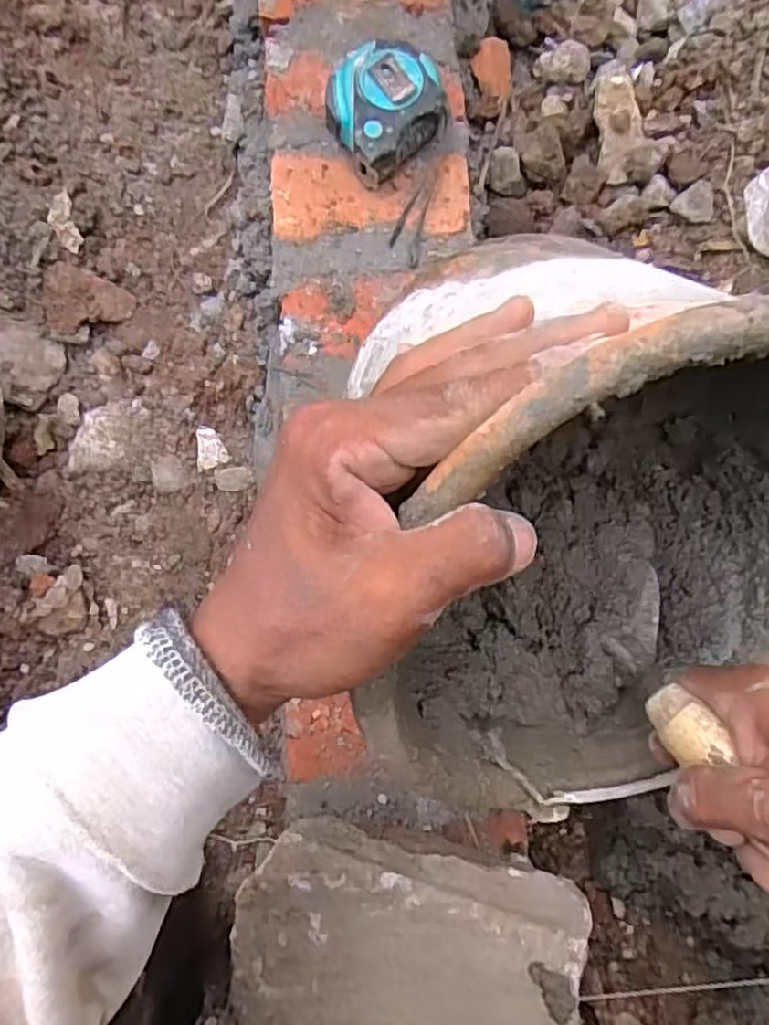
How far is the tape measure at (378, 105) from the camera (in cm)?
50.0
